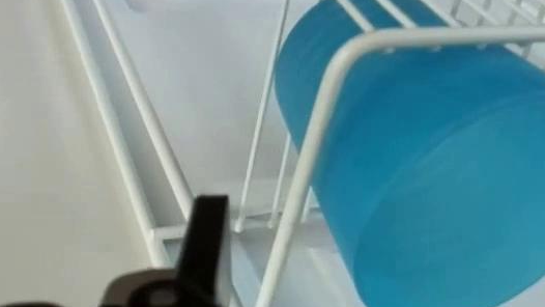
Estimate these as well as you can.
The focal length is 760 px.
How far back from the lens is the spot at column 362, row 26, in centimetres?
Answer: 19.2 centimetres.
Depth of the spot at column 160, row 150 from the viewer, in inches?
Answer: 11.8 inches.
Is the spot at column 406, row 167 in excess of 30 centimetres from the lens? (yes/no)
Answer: No.
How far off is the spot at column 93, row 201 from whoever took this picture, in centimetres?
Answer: 29.1 centimetres.
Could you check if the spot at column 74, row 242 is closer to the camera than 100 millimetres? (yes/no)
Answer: No.
